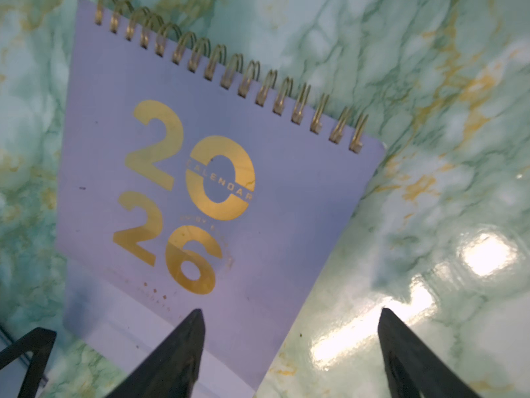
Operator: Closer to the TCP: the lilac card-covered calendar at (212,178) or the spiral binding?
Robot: the lilac card-covered calendar
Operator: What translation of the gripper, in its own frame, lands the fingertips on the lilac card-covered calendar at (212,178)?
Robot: left 3.7 cm / up 4.6 cm / forward 3.8 cm
